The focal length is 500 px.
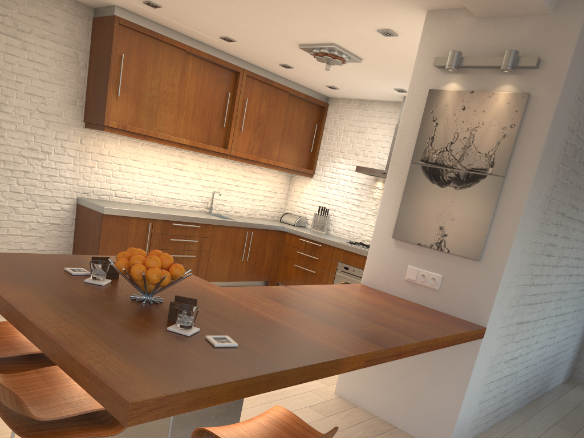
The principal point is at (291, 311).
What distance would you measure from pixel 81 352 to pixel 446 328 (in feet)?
6.77

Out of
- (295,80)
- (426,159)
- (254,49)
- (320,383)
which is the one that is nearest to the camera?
(426,159)

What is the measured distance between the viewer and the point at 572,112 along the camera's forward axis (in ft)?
9.98

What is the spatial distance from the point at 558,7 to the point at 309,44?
246 centimetres

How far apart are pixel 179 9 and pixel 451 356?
383cm

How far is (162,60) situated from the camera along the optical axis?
17.3ft

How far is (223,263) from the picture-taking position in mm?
6540

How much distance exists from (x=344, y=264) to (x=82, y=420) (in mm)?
5000

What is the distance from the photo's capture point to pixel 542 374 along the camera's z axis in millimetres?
4745

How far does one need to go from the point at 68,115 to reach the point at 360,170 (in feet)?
11.3

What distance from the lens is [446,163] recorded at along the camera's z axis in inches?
128

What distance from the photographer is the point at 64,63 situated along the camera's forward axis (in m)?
4.98

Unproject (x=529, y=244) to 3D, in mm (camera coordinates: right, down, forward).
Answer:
(1553, -436, 3251)

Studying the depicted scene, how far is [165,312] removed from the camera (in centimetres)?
212

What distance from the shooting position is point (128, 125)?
5214 millimetres

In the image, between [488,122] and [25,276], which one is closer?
[25,276]

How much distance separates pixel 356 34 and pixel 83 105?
9.68ft

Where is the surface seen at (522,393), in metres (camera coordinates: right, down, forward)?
(2.03, 0.72, 4.39)

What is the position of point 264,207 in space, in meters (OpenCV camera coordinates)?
(-0.42, -1.59, 7.58)

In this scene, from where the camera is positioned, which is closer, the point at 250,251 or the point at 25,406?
the point at 25,406

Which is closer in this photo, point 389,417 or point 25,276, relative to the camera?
point 25,276

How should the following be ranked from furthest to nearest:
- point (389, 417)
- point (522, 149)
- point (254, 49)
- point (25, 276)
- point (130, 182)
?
point (130, 182)
point (254, 49)
point (389, 417)
point (522, 149)
point (25, 276)

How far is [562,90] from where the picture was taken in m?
2.81
